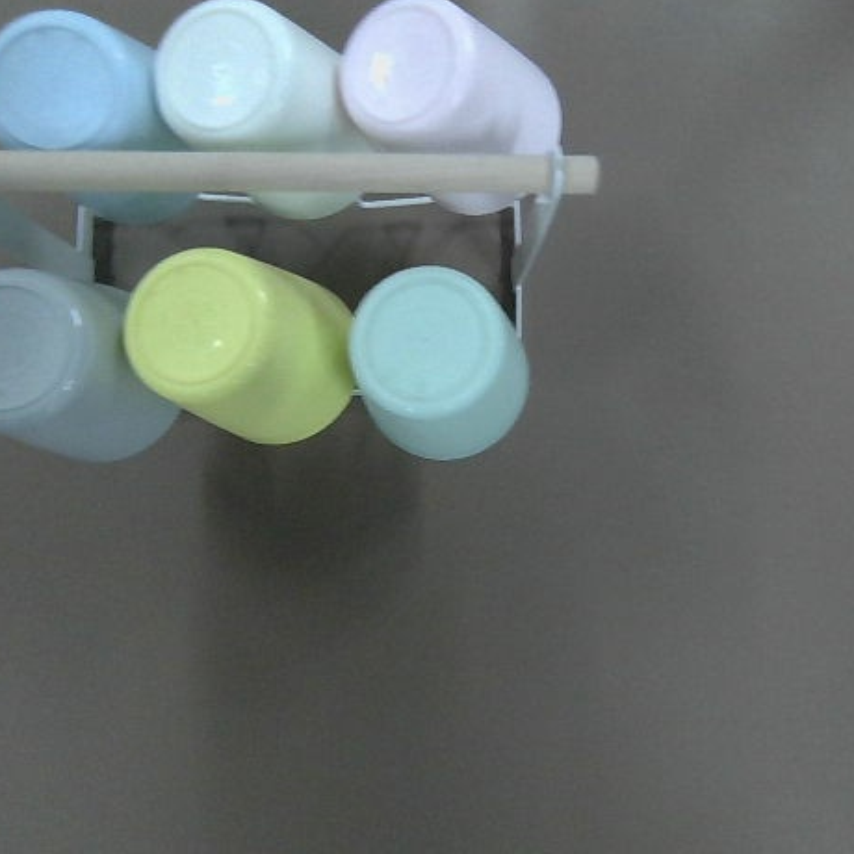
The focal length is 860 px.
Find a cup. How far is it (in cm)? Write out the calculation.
Pixel: (28, 362)
Edge pixels: (37, 446), (74, 283)
Size in the image = √((74 - 37)² + (446 - 283)²) = 167 px
Real size ≈ 6.4 cm
Distance = focal length · real size / size in the image = 860 · 6.4 / 167 = 33.0 cm
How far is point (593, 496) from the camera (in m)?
0.47
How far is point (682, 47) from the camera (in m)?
0.51
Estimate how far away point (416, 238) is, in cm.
48.6
